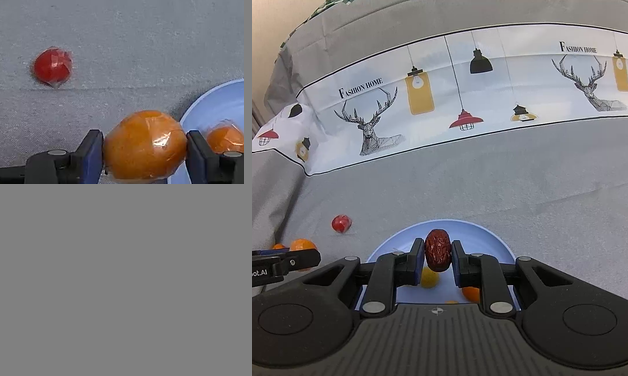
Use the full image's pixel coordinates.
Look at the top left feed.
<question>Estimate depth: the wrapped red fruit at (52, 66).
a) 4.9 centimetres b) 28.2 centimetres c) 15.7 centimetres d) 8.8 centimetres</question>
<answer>b</answer>
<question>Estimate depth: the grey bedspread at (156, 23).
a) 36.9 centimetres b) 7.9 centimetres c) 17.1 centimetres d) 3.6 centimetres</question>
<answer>a</answer>
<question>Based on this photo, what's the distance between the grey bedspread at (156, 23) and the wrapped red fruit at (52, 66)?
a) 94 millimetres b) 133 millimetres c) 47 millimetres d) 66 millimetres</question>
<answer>b</answer>
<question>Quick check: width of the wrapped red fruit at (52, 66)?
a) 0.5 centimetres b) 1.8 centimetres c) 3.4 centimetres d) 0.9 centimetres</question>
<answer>c</answer>
